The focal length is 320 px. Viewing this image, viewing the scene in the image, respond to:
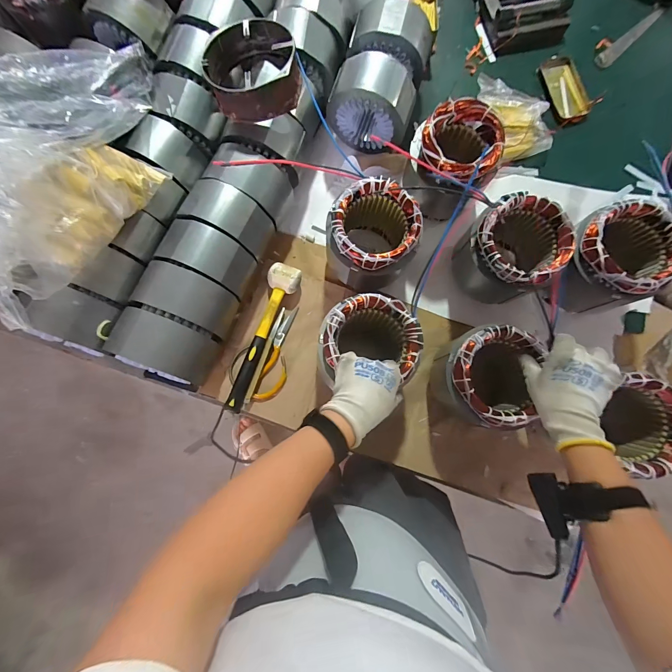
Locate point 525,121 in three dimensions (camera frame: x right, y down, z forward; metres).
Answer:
(0.377, -0.426, 0.637)

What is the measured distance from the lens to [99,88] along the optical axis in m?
0.47

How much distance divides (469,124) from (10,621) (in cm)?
229.6

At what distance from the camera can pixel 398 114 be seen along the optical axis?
0.56 metres

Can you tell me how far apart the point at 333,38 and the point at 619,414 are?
31.94 inches

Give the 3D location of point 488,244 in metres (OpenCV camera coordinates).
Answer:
(0.231, -0.140, 0.487)

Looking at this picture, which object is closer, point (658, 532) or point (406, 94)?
point (658, 532)

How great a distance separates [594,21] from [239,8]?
2.565 feet

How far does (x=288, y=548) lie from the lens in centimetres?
35.9

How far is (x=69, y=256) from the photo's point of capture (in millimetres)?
450

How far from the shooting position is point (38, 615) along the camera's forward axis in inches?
52.71

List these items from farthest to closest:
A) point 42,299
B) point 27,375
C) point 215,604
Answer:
point 27,375
point 42,299
point 215,604

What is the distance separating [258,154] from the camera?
0.55 meters

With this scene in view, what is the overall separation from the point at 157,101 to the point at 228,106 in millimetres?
133

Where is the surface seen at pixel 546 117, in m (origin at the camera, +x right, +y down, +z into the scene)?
(0.442, -0.461, 0.674)

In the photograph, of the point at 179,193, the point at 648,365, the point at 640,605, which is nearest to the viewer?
the point at 640,605

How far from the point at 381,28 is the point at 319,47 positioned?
112mm

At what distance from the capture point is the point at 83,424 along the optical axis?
1344 mm

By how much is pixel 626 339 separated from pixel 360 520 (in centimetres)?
59.6

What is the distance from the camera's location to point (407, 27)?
556 millimetres

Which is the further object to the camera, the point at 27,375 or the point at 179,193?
the point at 27,375

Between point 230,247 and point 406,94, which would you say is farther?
point 406,94

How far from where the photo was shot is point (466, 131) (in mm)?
547
